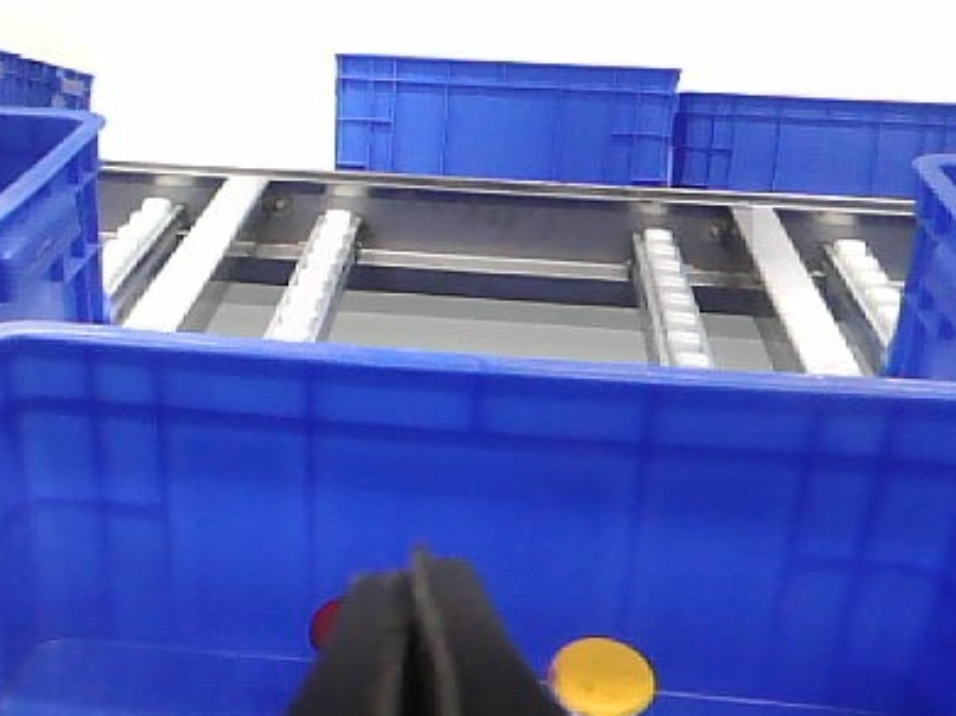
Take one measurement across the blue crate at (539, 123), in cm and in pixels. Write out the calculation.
Real span ≈ 38.1 cm
Edge pixels: (338, 113), (670, 128)
Span in the image = √((670 - 338)² + (128 - 113)²) = 332 px
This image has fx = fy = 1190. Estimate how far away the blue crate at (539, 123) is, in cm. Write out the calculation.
Depth = focal length · real span / span in the image = 1190 · 38.1 / 332 = 136.6 cm
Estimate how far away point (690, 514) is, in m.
0.48
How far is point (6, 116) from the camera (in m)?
0.77
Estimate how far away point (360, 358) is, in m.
0.48
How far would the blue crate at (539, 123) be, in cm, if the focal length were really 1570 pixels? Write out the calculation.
Depth = focal length · real span / span in the image = 1570 · 38.1 / 332 = 180.2 cm
